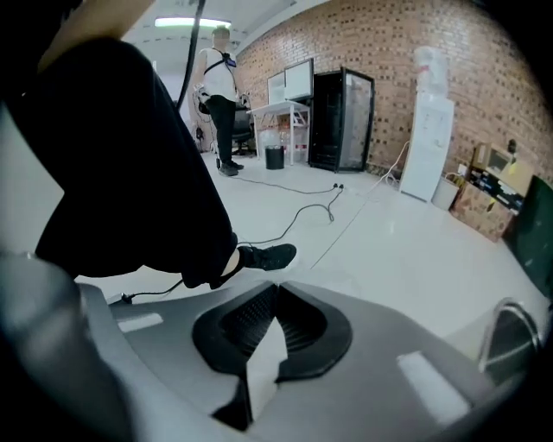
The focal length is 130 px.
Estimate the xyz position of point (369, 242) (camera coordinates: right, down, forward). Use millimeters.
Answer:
(383, 107, 470)

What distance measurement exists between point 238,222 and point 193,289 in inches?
14.29

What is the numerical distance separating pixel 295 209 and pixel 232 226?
1.106 ft

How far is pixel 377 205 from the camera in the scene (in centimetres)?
70.8

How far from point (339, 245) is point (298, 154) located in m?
1.576

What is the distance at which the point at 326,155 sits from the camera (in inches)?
52.00

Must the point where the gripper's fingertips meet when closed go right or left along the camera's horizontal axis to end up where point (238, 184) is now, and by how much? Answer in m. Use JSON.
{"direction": "left", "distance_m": 0.336}

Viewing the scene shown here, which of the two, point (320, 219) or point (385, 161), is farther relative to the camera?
point (385, 161)

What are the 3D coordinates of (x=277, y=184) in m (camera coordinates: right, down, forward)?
(0.007, -0.264, 1.048)

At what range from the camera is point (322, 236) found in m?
0.516

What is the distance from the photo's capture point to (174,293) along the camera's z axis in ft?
1.037

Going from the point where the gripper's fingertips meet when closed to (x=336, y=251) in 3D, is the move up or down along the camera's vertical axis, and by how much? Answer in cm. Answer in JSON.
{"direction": "down", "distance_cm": 7.6}

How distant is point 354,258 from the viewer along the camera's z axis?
0.412 m

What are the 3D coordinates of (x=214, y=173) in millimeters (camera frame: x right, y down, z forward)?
(-807, -564, 1555)

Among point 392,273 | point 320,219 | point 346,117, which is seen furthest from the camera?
point 346,117

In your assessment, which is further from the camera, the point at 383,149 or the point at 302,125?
the point at 302,125

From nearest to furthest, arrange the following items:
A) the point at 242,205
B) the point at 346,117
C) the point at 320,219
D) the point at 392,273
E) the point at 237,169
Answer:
the point at 392,273
the point at 320,219
the point at 242,205
the point at 346,117
the point at 237,169

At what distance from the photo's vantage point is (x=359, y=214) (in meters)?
0.637

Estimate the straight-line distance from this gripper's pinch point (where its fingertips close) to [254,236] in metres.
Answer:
0.442

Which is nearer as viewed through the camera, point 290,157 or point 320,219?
point 320,219

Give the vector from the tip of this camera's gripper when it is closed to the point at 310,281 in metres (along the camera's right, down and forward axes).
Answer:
(0.107, 0.142, 0.251)

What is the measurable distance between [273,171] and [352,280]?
4.212 ft

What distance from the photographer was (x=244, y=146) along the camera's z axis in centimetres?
264.8

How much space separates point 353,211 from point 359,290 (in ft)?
1.508

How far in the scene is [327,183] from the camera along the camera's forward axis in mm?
1027

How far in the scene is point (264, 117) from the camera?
6.084 ft

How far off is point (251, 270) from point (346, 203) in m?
0.669
